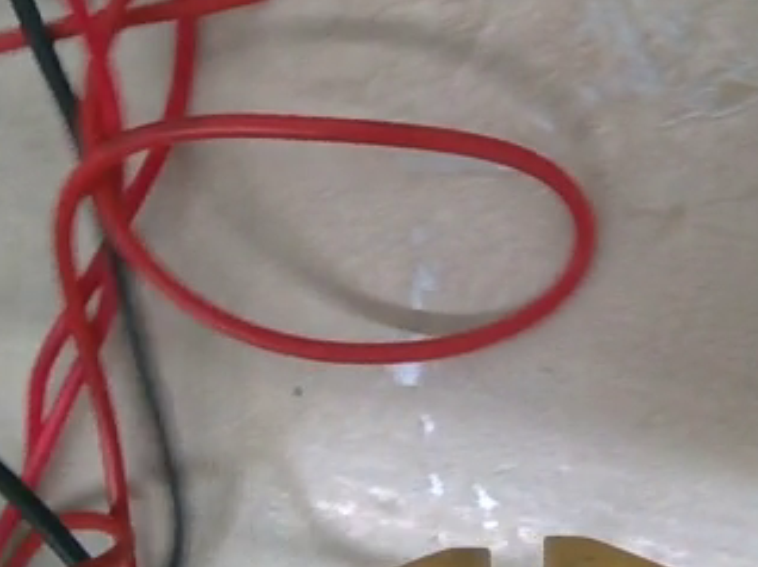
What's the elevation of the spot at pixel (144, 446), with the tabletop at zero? The spot at pixel (144, 446) is 0 mm above the tabletop.
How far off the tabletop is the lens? The camera is 133 mm above the tabletop.
